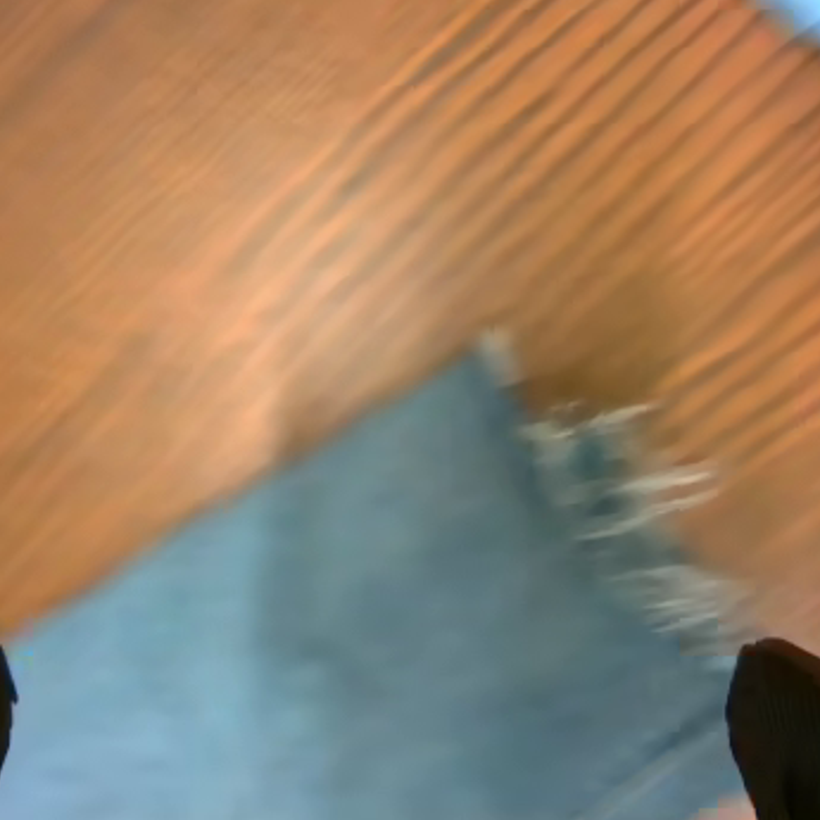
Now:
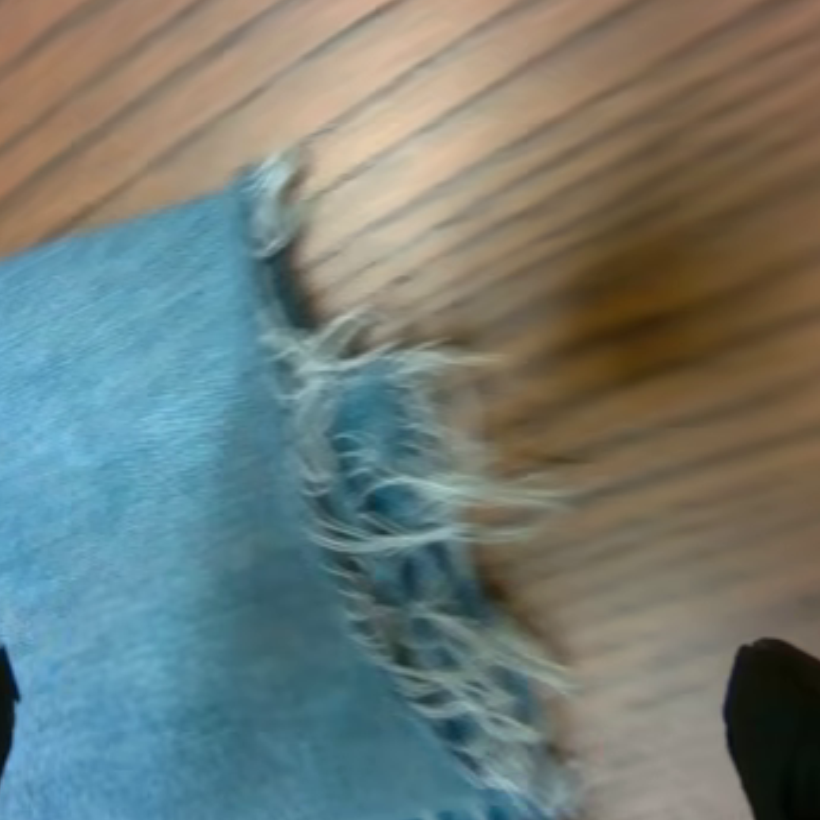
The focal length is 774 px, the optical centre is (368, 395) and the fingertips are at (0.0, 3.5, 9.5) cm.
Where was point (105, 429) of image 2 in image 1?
[424, 517]
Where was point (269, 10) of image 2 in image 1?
[462, 255]
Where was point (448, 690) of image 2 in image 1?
[677, 612]
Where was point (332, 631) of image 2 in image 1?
[596, 593]
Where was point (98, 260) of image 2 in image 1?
[396, 418]
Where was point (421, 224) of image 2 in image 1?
[582, 342]
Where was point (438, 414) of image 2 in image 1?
[628, 444]
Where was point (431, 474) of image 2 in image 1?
[634, 481]
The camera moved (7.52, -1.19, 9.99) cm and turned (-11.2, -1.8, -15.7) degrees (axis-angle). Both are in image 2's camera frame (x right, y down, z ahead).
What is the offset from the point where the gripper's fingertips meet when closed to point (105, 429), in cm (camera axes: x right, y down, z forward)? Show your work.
In image 1: (424, 517)
Lens distortion: small
Without the rotation = (424, 517) rotated by (11.2, 1.8, 15.7) degrees = (433, 380)
Parallax in x = 433 − 105 = 328 px
Pixels from centre = 433 − 368 = 65 px
Depth = (focal length × move right − pixels from centre × move ahead) / parallax = (774 × 7.52 − 65 × 9.99) / 328 = (5820.48 − 649.35) / 328 = 5171.13 / 328 = 15.8 cm
Right of the camera = (x − centre x) × depth / focal length = (105 − 368) × 15.8 / 774 = -5.4 cm
Down from the camera = (y − centre y) × depth / focal length = (429 − 395) × 15.8 / 774 = 0.7 cm
From the fingertips = (right, down, depth) − fingertips = (-5.4, 0.7, 15.8) − (0.0, 3.5, 9.5) = (-5.4, -2.8, 6.3) cm
Between the fingers? no
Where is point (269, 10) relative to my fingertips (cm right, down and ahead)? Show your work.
In image 1: (462, 255)
Lens distortion: small
Without the rotation = (462, 255) rotated by (11.2, 1.8, 15.7) degrees = (550, 129)
Parallax in x = 550 − 269 = 281 px
Pixels from centre = 550 − 368 = 182 px
Depth = (focal length × move right − pixels from centre × move ahead) / parallax = (774 × 7.52 − 182 × 9.99) / 281 = (5820.48 − 1818.18) / 281 = 4002.3 / 281 = 14.2 cm
Right of the camera = (x − centre x) × depth / focal length = (269 − 368) × 14.2 / 774 = -1.8 cm
Down from the camera = (y − centre y) × depth / focal length = (10 − 395) × 14.2 / 774 = -7.1 cm
From the fingertips = (right, down, depth) − fingertips = (-1.8, -7.1, 14.2) − (0.0, 3.5, 9.5) = (-1.8, -10.6, 4.7) cm
Between the fingers? no
